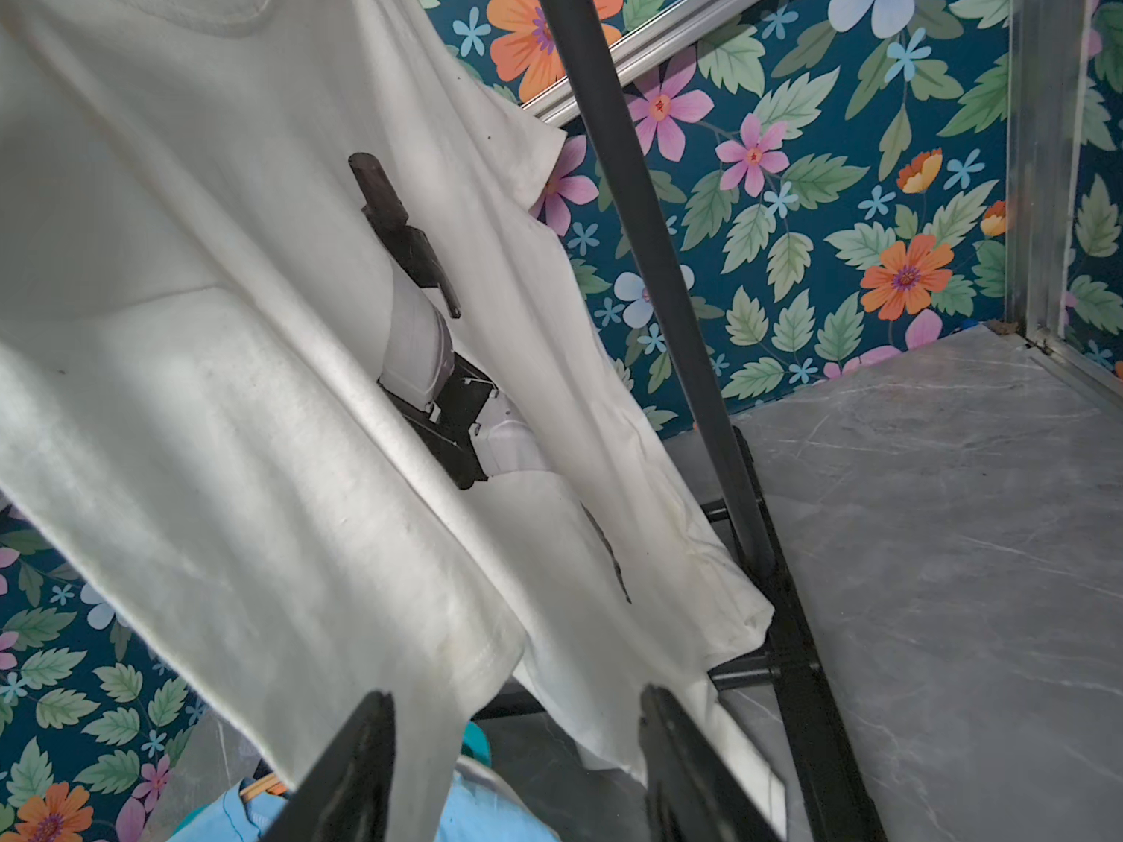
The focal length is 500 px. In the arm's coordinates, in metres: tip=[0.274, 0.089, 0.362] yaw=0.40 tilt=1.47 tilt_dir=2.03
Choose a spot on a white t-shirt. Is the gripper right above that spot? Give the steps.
White t-shirt: pixel (167, 320)
Where the gripper would land: below the image
Offset right in the image: about -0.065 m
Offset up in the image: about 0.086 m
Image right, in the arm's axes = (cos(yaw), sin(yaw)) = (cos(0.40), sin(0.40)) = (0.921, 0.389)
Image up, in the arm's axes = (-sin(yaw), cos(yaw)) = (-0.389, 0.921)
Move = offset right * image right + offset up * image up = -0.065 * (0.921, 0.389) + 0.086 * (-0.389, 0.921) = (-0.093, 0.054) m
Goal = tip + move = (0.274, 0.089) + (-0.093, 0.054) = (0.181, 0.143) m
Length of the move = sqrt((-0.093)^2 + 0.054^2) = 0.108 m
Lined up (within 0.02 m)? 0.108 >= 0.02, so no
